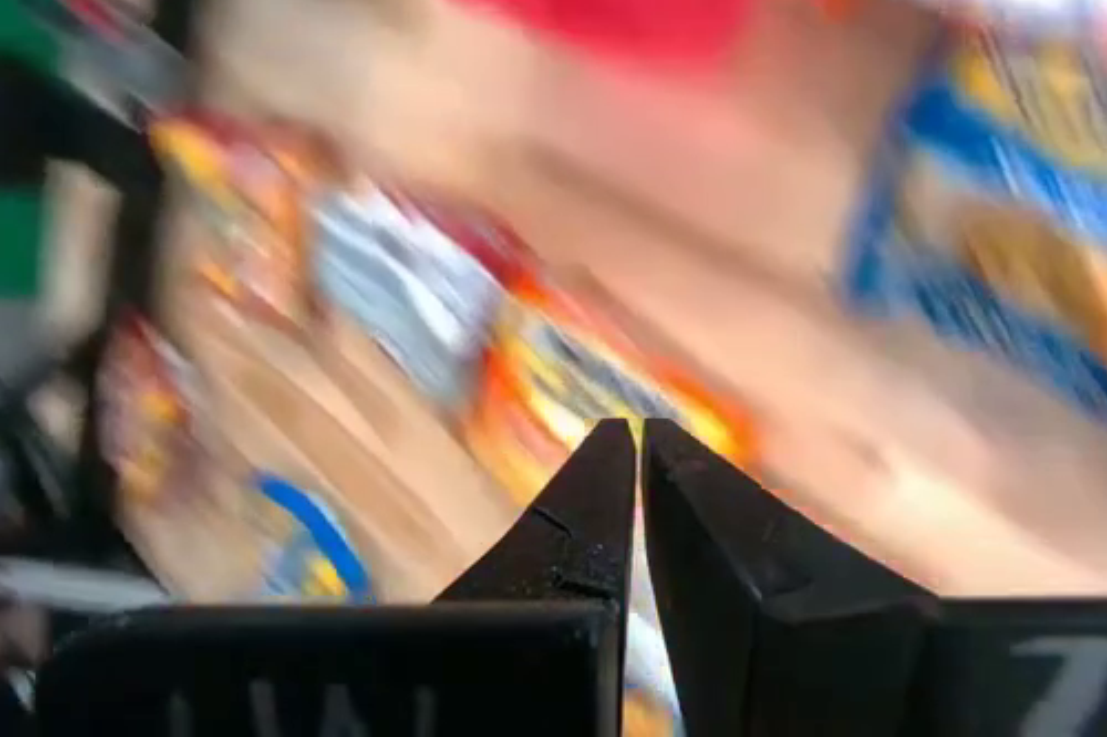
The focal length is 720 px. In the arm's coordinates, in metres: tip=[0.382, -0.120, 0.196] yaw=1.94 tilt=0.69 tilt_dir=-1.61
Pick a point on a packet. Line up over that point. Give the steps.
Packet: pixel (419, 262)
Spot straight below the gripper: (933, 344)
Error right in the picture ≈ -0.217 m
Error up in the picture ≈ 0.029 m
Picture right, in the arm's axes = (cos(yaw), sin(yaw)) = (cos(1.94), sin(1.94)) = (-0.361, 0.933)
Picture up, in the arm's axes = (-sin(yaw), cos(yaw)) = (-0.933, -0.361)
Move = error right × picture right + error up × picture up = -0.217 × (-0.361, 0.933) + 0.029 × (-0.933, -0.361) = (0.051, -0.213) m
Goal = tip + move = (0.382, -0.120) + (0.051, -0.213) = (0.433, -0.333) m
Length of the move = √(0.051² + (-0.213)²) = 0.219 m
Lined up before the move (within 0.02 m)? 0.219 ≥ 0.02, so no
